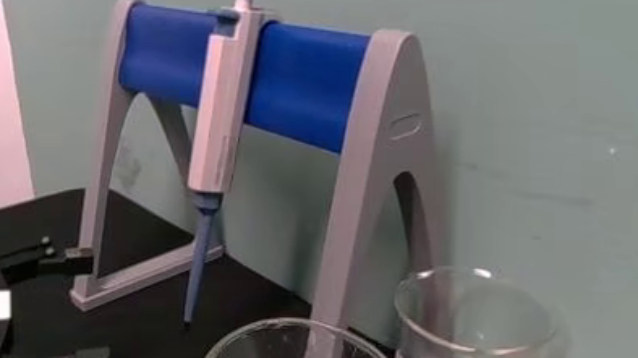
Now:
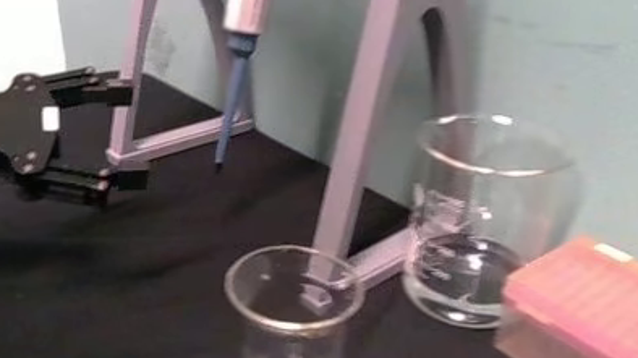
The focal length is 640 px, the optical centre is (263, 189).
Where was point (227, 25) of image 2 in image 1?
[191, 183]
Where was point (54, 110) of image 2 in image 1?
[6, 294]
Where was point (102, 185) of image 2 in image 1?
out of view
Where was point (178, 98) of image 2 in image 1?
[145, 218]
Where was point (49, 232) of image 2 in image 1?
out of view
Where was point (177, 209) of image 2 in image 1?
out of view
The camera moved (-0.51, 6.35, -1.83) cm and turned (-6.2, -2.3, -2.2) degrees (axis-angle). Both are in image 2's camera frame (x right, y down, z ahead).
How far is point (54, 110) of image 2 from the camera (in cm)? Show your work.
In image 1: (6, 294)
Lens distortion: small
With the camera's turn undone = (6, 294) rotated by (6.2, 2.3, 2.2) degrees = (36, 214)
Parallax in y = 214 - 110 = 104 px
Pixels from centre = 214 - 189 = 25 px
Depth = (focal length × move down - pixels from centre × move ahead) / parallax = (640 × 6.35 - 25 × (-1.83)) / 104 = (4064 - (-45.75)) / 104 = 4109.75 / 104 = 39.5 cm
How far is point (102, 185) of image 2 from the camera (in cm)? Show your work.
In image 1: out of view, so can't triangulate
Depth ≈ 36.9 cm
